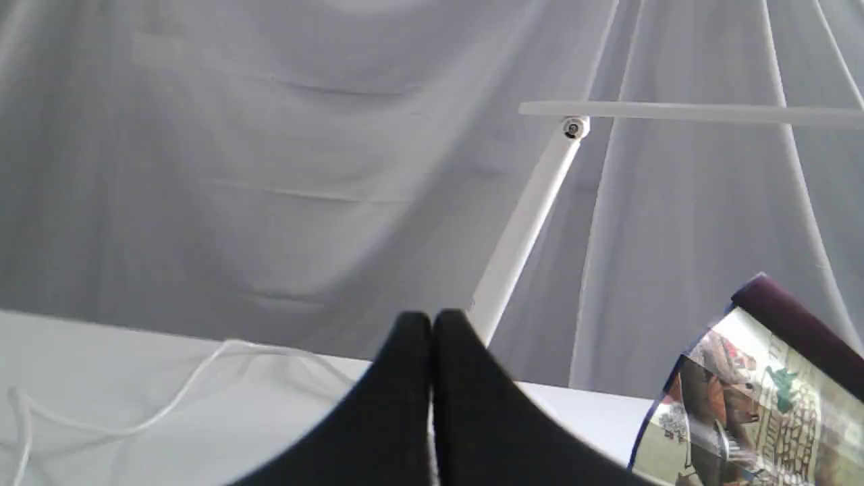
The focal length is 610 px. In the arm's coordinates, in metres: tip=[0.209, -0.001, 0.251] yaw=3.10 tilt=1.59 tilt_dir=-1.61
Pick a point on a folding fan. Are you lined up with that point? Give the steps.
Folding fan: pixel (757, 397)
Spot straight below the gripper: below the picture
Gap right in the picture ≈ 0.249 m
Gap up in the picture ≈ 0.237 m
Picture right, in the arm's axes = (cos(yaw), sin(yaw)) = (cos(3.10), sin(3.10)) = (-0.999, 0.042)
Picture up, in the arm's axes = (-sin(yaw), cos(yaw)) = (-0.042, -0.999)
Move = gap right · picture right + gap up · picture up = 0.249 · (-0.999, 0.042) + 0.237 · (-0.042, -0.999) = (-0.259, -0.226) m
Goal = tip + move = (0.209, -0.001) + (-0.259, -0.226) = (-0.050, -0.227) m
Distance to move = √((-0.259)² + (-0.226)²) = 0.344 m
Lined up (within 0.02 m)? 0.344 ≥ 0.02, so no
